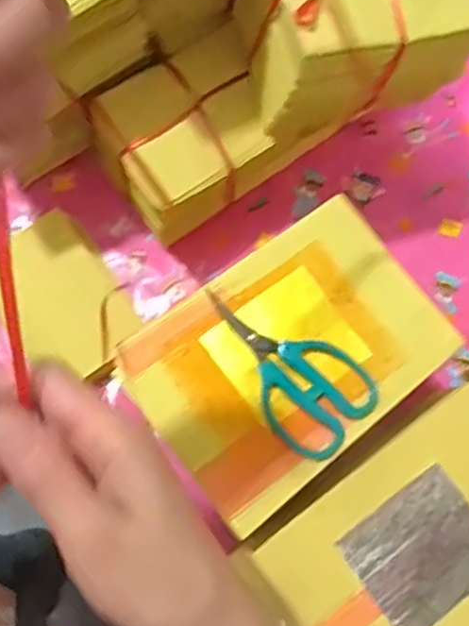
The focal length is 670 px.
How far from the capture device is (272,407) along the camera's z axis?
1.710ft

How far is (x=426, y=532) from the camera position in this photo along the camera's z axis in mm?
540

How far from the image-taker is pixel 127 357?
522mm

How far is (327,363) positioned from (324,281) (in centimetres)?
6.5

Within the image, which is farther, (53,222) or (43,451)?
(53,222)

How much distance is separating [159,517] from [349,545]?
1.056 ft

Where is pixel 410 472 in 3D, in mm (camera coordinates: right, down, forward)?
(142, 129, 552)

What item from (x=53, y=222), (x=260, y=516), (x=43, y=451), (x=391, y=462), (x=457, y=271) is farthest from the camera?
(x=457, y=271)

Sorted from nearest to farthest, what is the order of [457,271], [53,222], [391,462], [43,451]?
[43,451] < [391,462] < [53,222] < [457,271]

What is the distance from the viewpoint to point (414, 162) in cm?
72.7

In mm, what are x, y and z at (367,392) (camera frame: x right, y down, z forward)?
(102, 61, 524)

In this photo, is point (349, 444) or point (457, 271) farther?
point (457, 271)

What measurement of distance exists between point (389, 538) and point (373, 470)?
5.2 cm

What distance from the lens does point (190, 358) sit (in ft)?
1.720

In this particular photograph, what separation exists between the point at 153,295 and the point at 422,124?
1.153 feet

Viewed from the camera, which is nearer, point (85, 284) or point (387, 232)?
point (85, 284)

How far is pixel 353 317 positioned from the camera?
0.543 m

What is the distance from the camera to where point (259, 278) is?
0.545m

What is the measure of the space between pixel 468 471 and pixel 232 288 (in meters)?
0.243

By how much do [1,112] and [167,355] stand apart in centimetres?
33.7

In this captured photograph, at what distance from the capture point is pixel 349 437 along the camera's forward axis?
0.517 meters

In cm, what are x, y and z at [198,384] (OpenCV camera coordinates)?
(-2.8, 5.5, 52.1)

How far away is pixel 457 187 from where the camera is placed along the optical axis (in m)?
0.728
